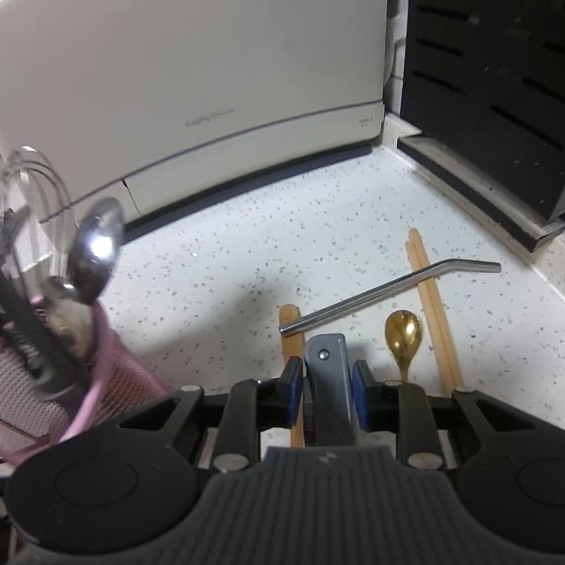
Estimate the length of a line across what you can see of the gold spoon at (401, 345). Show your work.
True size ≈ 2.2 cm
Endpoints: (389, 350), (422, 339)
Apparent size = √((422 − 389)² + (350 − 339)²) = 35 px
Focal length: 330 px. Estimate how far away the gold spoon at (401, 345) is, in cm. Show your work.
Depth = focal length × true size / apparent size = 330 × 2.2 / 35 = 20.7 cm
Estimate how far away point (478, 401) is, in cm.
8.1
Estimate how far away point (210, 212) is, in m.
0.305
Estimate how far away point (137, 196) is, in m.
0.261
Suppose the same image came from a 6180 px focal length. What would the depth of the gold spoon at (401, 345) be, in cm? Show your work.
Depth = focal length × true size / apparent size = 6180 × 2.2 / 35 = 388.5 cm
